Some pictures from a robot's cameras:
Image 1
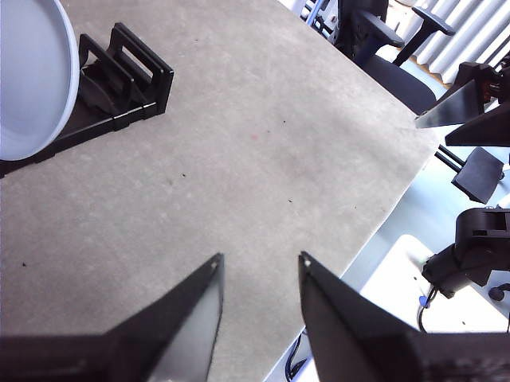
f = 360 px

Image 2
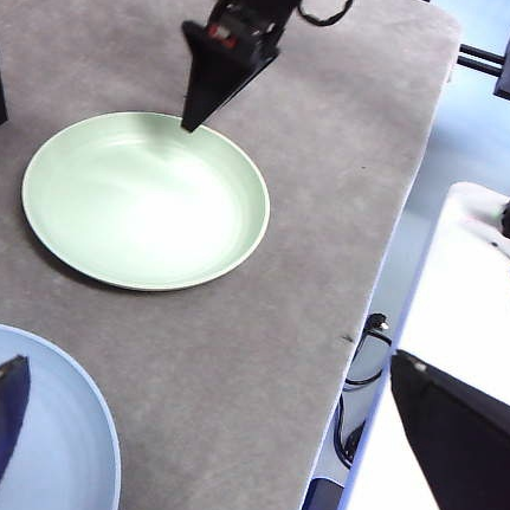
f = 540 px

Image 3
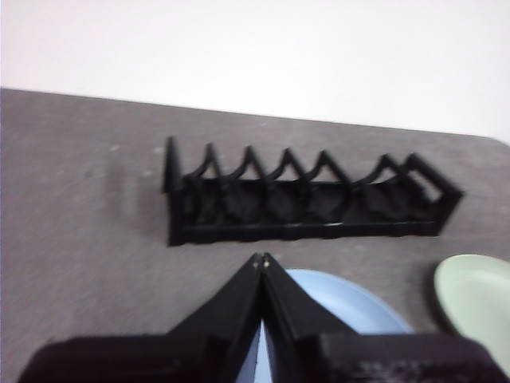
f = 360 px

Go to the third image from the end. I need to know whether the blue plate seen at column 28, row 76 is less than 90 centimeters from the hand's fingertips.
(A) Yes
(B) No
(A)
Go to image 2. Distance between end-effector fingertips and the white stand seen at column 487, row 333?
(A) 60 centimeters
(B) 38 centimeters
(B)
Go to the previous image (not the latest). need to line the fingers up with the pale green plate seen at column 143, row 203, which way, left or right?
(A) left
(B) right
(A)
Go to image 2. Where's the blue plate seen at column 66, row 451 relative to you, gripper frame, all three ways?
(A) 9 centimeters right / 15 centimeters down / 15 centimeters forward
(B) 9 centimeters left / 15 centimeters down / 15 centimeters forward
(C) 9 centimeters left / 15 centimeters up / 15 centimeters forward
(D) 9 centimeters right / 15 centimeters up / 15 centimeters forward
(B)
